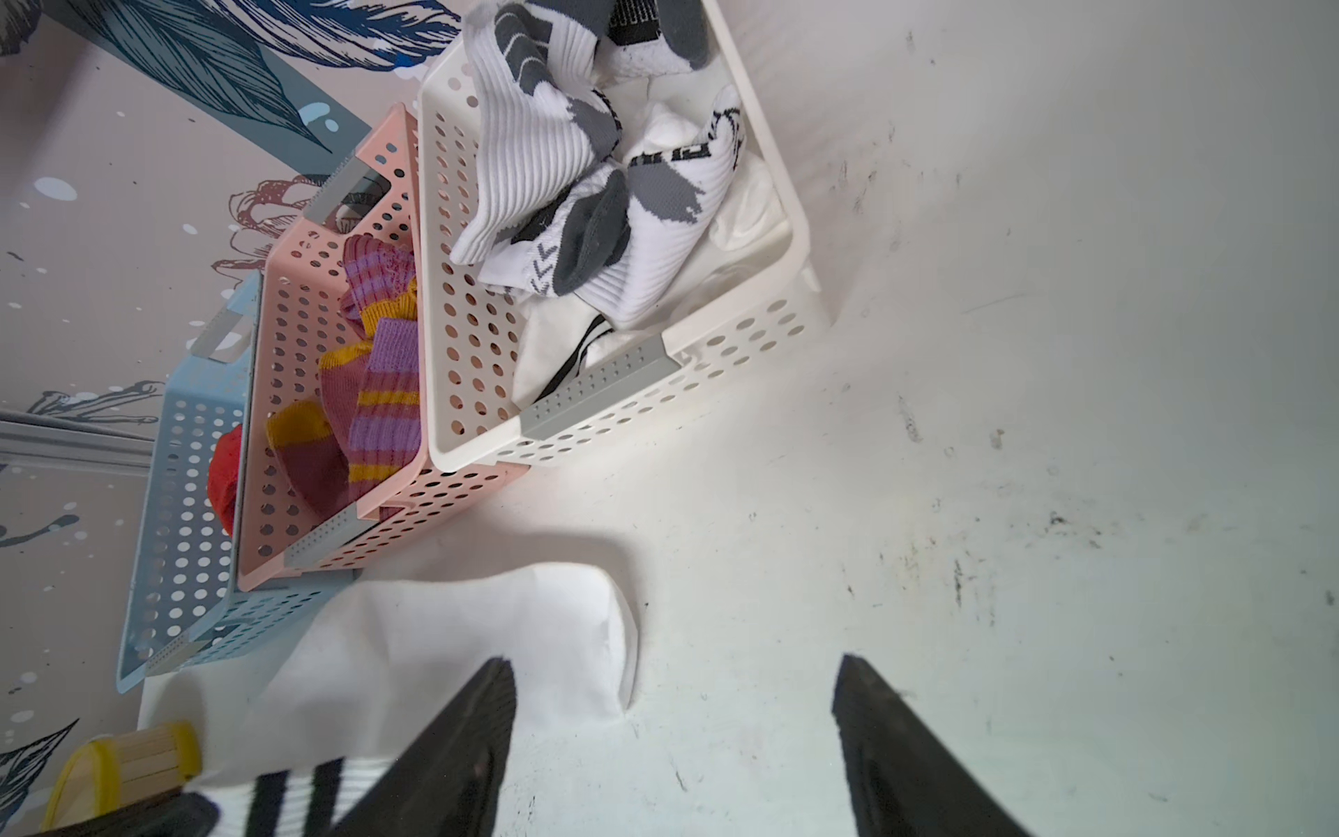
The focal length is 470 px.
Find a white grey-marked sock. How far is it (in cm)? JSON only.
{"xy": [676, 181], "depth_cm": 22.1}
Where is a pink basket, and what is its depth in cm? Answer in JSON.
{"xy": [300, 329], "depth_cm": 43.1}
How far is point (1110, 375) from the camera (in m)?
0.179
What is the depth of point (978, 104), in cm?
22.5
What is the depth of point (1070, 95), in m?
0.206
